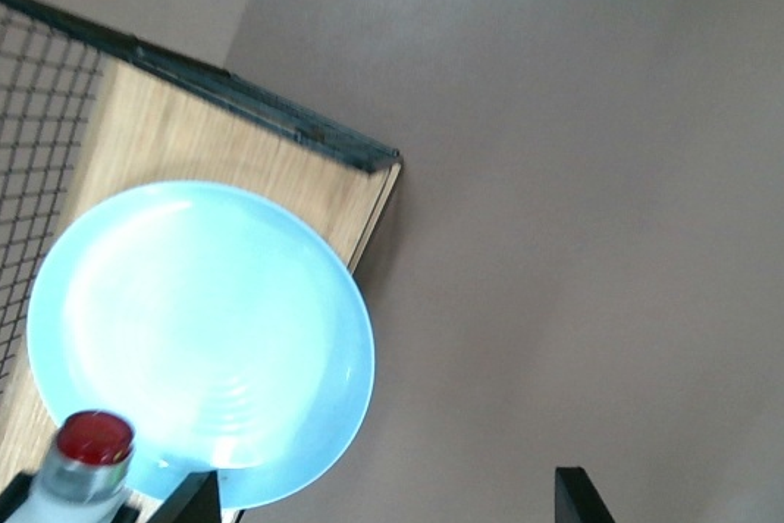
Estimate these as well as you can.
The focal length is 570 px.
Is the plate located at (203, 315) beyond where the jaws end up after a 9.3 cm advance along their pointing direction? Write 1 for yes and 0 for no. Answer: 1
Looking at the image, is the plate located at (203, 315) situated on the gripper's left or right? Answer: Left, I think.
